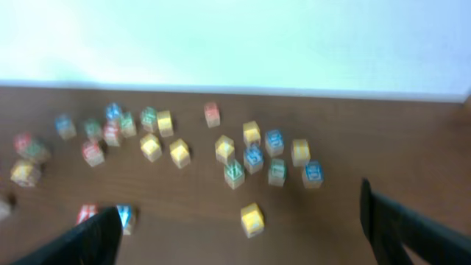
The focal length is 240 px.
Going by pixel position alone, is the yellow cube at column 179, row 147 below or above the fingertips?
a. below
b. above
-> b. above
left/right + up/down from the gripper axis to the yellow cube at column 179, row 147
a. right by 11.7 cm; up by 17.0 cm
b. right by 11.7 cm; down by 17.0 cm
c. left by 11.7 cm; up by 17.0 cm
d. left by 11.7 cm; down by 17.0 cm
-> d. left by 11.7 cm; down by 17.0 cm
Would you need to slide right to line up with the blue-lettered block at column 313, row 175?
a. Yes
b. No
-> a. Yes
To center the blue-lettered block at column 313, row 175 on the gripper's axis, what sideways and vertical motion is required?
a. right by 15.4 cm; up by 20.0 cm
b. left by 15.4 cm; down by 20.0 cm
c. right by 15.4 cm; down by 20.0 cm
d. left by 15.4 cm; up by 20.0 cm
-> c. right by 15.4 cm; down by 20.0 cm
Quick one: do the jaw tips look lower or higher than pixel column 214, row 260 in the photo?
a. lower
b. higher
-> b. higher
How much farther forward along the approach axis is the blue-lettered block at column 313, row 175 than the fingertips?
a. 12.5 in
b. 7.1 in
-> a. 12.5 in
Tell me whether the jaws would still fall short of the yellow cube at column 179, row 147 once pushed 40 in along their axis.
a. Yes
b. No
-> b. No
